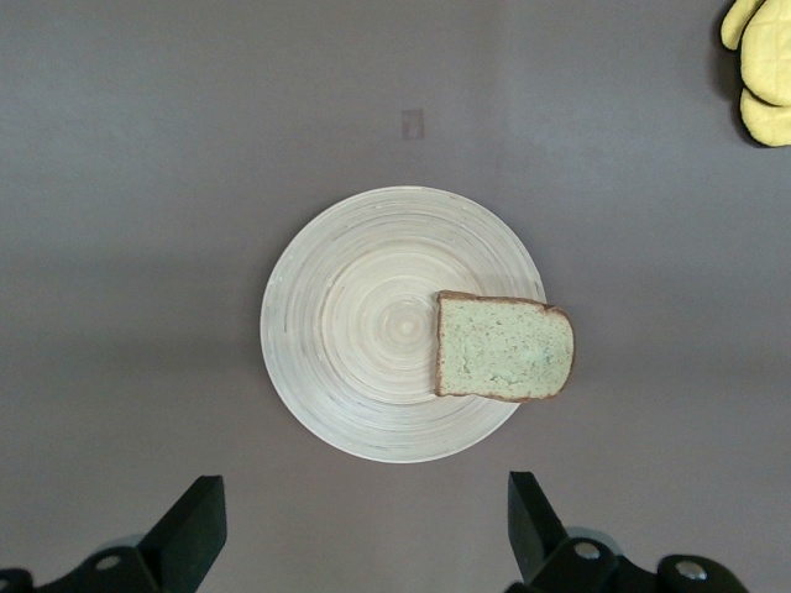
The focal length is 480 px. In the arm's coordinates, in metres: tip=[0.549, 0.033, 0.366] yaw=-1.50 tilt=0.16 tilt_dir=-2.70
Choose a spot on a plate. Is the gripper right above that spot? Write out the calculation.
Plate: pixel (355, 283)
Where the gripper would land: (370, 283)
Error right in the image ≈ -0.016 m
Error up in the image ≈ 0.000 m
Image right, in the arm's axes = (cos(yaw), sin(yaw)) = (cos(-1.50), sin(-1.50)) = (0.071, -0.997)
Image up, in the arm's axes = (-sin(yaw), cos(yaw)) = (0.997, 0.071)
Move = error right · image right + error up · image up = -0.016 · (0.071, -0.997) + 0.000 · (0.997, 0.071) = (-0.001, 0.016) m
Goal = tip + move = (0.549, 0.033) + (-0.001, 0.016) = (0.548, 0.049) m
Distance to move = √((-0.001)² + 0.016²) = 0.016 m
Lined up (within 0.02 m)? 0.016 < 0.02, so yes
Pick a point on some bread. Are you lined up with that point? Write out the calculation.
Bread: pixel (507, 349)
Where the gripper would land: (370, 283)
Error right in the image ≈ 0.140 m
Error up in the image ≈ -0.067 m
Image right, in the arm's axes = (cos(yaw), sin(yaw)) = (cos(-1.50), sin(-1.50)) = (0.071, -0.997)
Image up, in the arm's axes = (-sin(yaw), cos(yaw)) = (0.997, 0.071)
Move = error right · image right + error up · image up = 0.140 · (0.071, -0.997) + (-0.067) · (0.997, 0.071) = (-0.057, -0.144) m
Goal = tip + move = (0.549, 0.033) + (-0.057, -0.144) = (0.492, -0.111) m
Distance to move = √((-0.057)² + (-0.144)²) = 0.155 m
Lined up (within 0.02 m)? 0.155 ≥ 0.02, so no
